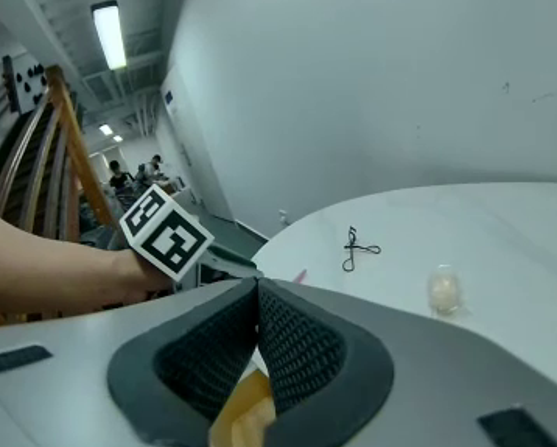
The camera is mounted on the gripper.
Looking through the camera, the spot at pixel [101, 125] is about 3.2 meters away.
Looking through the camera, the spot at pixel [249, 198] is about 2.0 meters away.
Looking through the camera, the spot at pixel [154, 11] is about 1.6 meters away.
